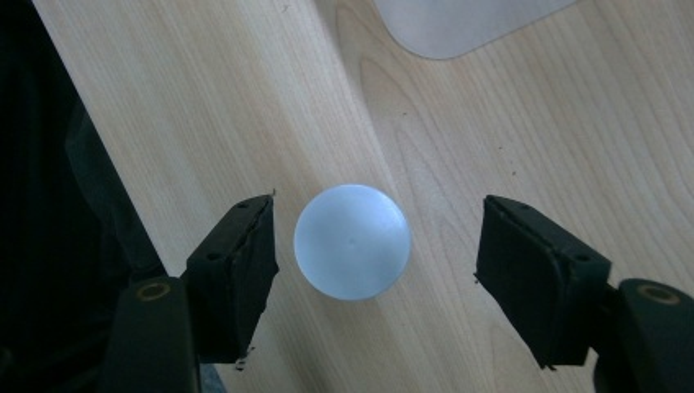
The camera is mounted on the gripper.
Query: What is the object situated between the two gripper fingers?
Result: It is a smooth, round, pale blue-white object that resembles a cap.
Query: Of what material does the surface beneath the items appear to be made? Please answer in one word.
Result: Wood
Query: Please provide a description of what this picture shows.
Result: The picture shows a round, pale blue-white object lying on a light wooden surface between two black gripper fingers, with part of a flat grey item visible at the top.
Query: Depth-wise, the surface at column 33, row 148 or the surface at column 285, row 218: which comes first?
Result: Pretty sure it's the surface at column 285, row 218.
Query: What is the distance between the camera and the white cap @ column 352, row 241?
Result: Maybe 12.3 cm.
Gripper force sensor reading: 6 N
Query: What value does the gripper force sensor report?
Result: The gripper force sensor reports a value of 6 N.
